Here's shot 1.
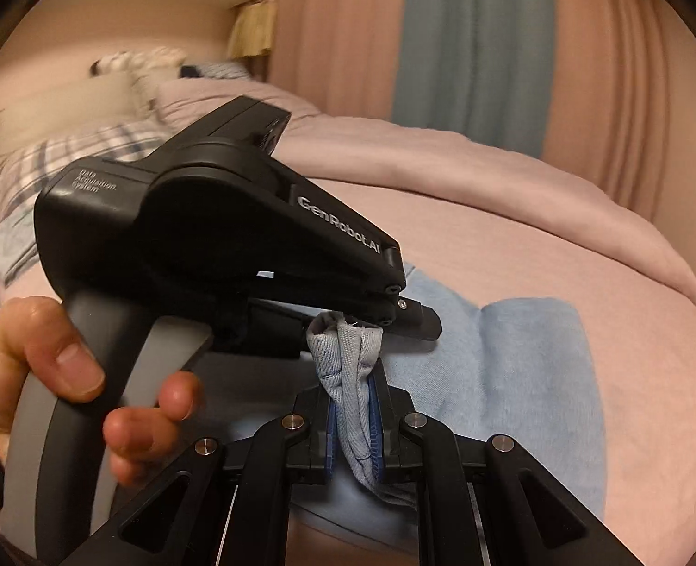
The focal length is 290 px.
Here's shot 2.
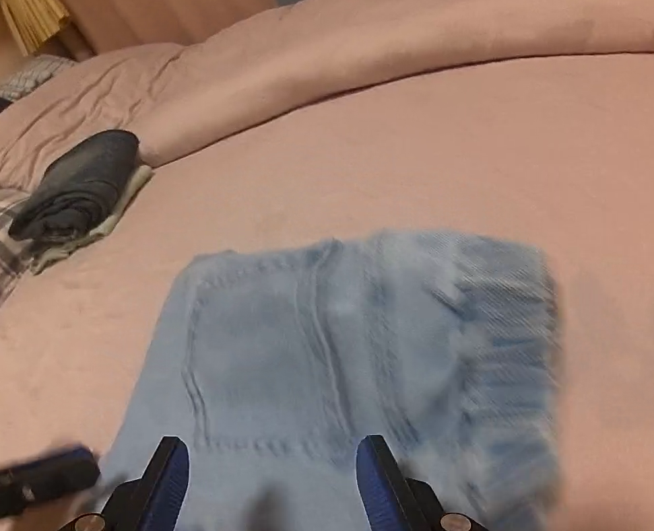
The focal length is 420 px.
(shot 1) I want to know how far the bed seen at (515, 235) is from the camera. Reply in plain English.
It's about 42.6 centimeters away.

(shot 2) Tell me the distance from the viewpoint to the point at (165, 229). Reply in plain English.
The point at (165, 229) sits about 44.0 centimeters away.

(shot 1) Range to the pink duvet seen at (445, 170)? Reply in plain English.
I'd estimate 52.5 centimeters.

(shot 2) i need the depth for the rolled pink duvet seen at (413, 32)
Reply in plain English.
I'd say 45.7 centimeters.

